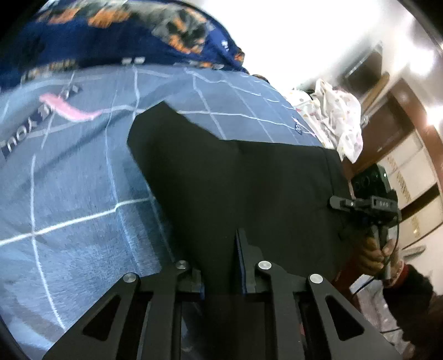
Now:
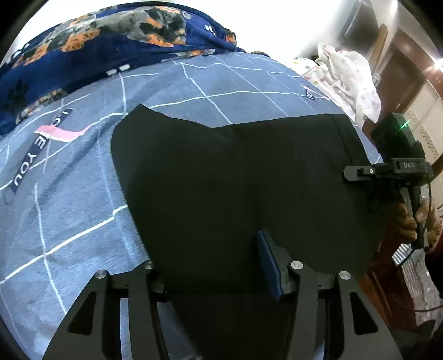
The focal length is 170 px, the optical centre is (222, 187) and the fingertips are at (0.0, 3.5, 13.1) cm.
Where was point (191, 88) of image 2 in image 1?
[197, 101]
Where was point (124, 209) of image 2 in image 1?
[129, 204]
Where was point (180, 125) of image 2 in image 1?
[197, 131]
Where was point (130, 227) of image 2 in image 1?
[134, 222]
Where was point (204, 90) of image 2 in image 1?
[209, 105]
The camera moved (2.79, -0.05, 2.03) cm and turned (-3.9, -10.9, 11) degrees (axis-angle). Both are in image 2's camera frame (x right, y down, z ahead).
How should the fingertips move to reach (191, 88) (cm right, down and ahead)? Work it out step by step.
In image 1: (197, 101)
Lens distortion: large, but it has little effect on this depth
Without the rotation = (197, 101) rotated by (3.9, 10.9, -11) degrees = (212, 91)
Disparity in x = 212 - 191 = 21 px
Pixels from centre = 212 - 222 = -10 px
Depth = (focal length * move right - pixels from centre * move ahead) / disparity = (170 * 2.79 - (-10) * 2.03) / 21 = (474.3 - (-20.3)) / 21 = 494.6 / 21 = 23.6 cm
Right of the camera ~ -4.9 cm
Down from the camera ~ -15.9 cm
Offset = (right, down, depth) - fingertips = (-4.9, -15.9, 23.6) - (0.0, 3.5, 13.1) = (-4.9, -19.4, 10.5) cm
Between the fingers? no
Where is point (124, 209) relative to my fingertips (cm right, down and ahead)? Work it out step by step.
In image 1: (129, 204)
Lens distortion: large, but it has little effect on this depth
Without the rotation = (129, 204) rotated by (3.9, 10.9, -11) degrees = (171, 205)
Disparity in x = 171 - 124 = 47 px
Pixels from centre = 171 - 222 = -51 px
Depth = (focal length * move right - pixels from centre * move ahead) / disparity = (170 * 2.79 - (-51) * 2.03) / 47 = (474.3 - (-103.53)) / 47 = 577.83 / 47 = 12.3 cm
Right of the camera ~ -8.1 cm
Down from the camera ~ 1.8 cm
Offset = (right, down, depth) - fingertips = (-8.1, 1.8, 12.3) - (0.0, 3.5, 13.1) = (-8.1, -1.7, -0.8) cm
Between the fingers? no
